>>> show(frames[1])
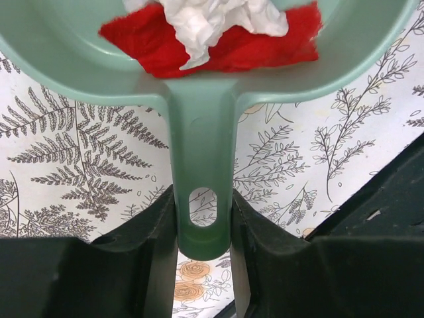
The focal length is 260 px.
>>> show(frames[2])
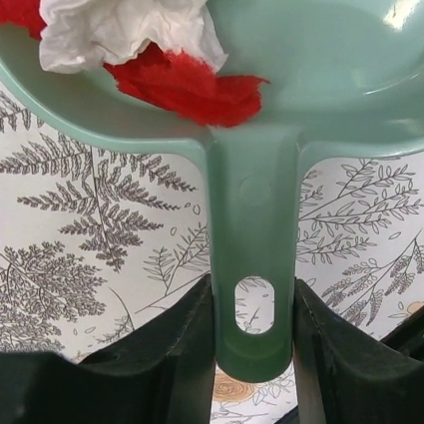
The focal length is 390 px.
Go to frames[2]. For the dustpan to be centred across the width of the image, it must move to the left.
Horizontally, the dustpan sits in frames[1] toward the left.
